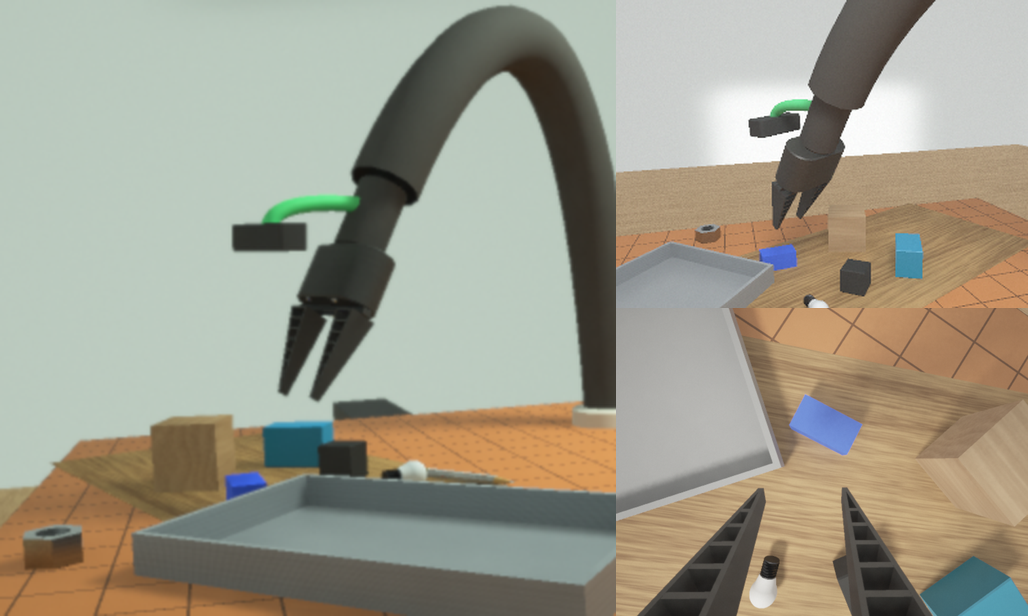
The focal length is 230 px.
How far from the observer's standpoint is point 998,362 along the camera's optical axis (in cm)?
21.6

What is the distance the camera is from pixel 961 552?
215 mm

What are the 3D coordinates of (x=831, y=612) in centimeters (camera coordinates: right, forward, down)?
(0.9, 20.8, 13.6)

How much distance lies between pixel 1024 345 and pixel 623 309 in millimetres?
364

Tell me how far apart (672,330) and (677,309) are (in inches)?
0.74

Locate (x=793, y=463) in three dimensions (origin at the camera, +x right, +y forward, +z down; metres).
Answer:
(-0.025, 0.205, 0.001)

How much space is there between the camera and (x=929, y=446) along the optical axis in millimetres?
209

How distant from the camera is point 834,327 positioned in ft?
0.68

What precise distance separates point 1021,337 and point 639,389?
352mm

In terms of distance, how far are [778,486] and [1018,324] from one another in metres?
0.28

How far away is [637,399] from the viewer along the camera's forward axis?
193 mm

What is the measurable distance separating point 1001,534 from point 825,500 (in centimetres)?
17.2

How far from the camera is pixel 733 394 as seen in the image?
19.8cm

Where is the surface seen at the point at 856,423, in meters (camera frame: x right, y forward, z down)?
(0.028, 0.183, -0.031)

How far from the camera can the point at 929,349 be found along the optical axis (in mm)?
212

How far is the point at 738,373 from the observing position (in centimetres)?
19.8

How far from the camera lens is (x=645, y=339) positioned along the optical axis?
193mm

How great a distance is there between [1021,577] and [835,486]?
0.658ft
